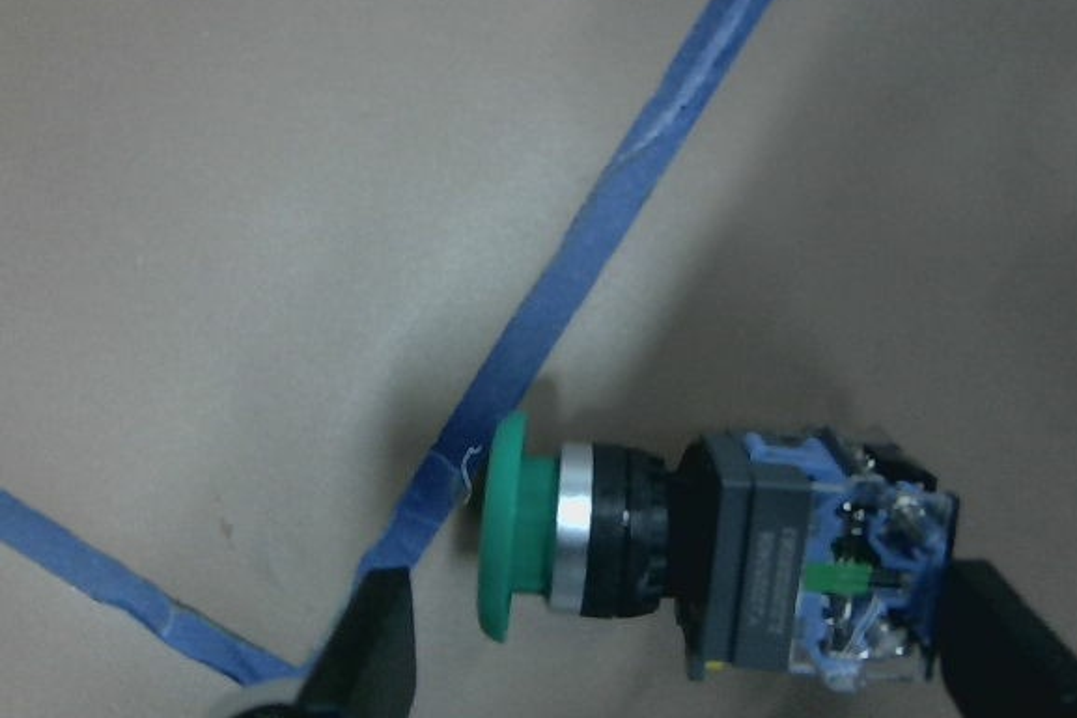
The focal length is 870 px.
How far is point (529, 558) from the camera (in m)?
0.144
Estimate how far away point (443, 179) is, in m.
0.167
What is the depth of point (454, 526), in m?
0.173
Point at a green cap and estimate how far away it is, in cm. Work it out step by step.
Pixel: (525, 483)
Opposite edges: (481, 525), (554, 529)
Apparent size = √((554 − 481)² + (529 − 525)²) = 73 px
Actual size ≈ 1.2 cm
Depth = focal length × actual size / apparent size = 870 × 1.2 / 73 = 14.3 cm
